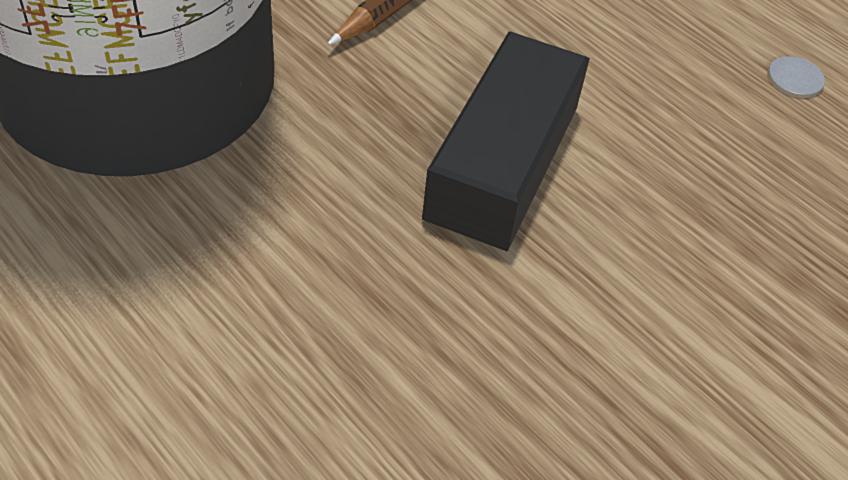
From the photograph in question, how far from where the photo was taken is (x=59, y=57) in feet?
0.874

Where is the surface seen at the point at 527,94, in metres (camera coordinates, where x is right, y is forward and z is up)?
(0.030, 0.301, 0.043)

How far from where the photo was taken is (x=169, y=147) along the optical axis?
0.977 feet

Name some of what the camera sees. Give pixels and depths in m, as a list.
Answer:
- coin [796,77]: 0.348 m

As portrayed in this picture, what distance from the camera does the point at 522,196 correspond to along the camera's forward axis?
11.01 inches

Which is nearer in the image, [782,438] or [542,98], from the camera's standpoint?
[782,438]

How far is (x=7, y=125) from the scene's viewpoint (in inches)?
12.00

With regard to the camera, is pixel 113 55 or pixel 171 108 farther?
pixel 171 108

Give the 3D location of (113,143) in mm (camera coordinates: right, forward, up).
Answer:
(-88, 291, 27)

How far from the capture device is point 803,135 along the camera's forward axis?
334 mm

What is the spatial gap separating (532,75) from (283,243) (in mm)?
89

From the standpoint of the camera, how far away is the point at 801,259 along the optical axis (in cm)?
30.1

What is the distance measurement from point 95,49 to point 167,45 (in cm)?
1.8

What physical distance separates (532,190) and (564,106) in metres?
0.027

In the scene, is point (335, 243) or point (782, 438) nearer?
point (782, 438)

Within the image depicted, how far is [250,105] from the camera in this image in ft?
1.025

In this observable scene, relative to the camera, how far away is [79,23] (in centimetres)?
25.7

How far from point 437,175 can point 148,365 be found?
91mm
